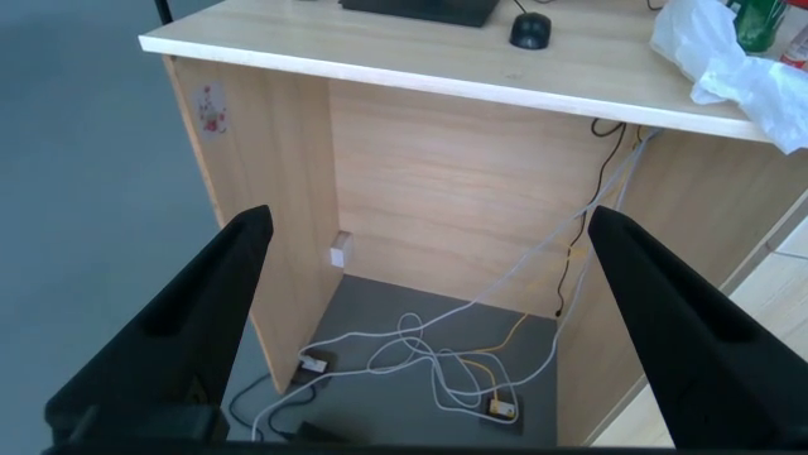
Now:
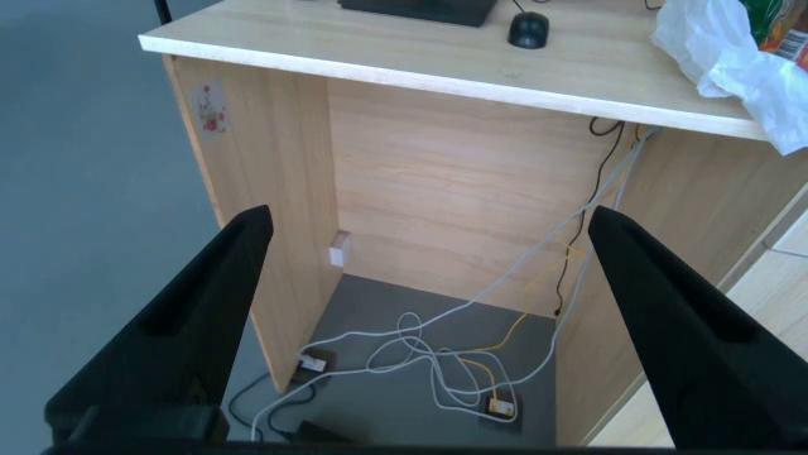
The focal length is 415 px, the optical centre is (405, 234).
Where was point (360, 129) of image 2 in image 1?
[361, 130]
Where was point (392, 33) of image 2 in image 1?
[392, 34]
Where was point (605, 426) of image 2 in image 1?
[607, 427]
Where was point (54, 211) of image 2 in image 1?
[56, 211]
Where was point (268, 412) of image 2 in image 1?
[268, 413]
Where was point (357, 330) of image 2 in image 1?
[358, 331]
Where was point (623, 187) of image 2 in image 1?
[624, 188]
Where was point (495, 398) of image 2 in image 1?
[496, 399]
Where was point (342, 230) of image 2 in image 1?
[343, 231]
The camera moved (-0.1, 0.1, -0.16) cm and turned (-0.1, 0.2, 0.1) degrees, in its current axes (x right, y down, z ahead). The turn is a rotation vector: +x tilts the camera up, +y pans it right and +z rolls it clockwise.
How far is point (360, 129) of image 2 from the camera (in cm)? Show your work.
Same point in image 1: (361, 130)
Lens distortion: small
With the camera's turn undone = (361, 130) rotated by (0.1, -0.2, -0.1) degrees = (359, 129)
Shift in x = 359 − 360 = -1 px, too small to triangulate
Estimated depth ≈ 100.7 cm
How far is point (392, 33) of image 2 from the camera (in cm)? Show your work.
Same point in image 1: (392, 34)
Lens distortion: small
With the camera's turn undone = (392, 34) rotated by (0.1, -0.2, -0.1) degrees = (390, 33)
Shift in x = 390 − 392 = -2 px, too small to triangulate
Estimated depth ≈ 52.9 cm
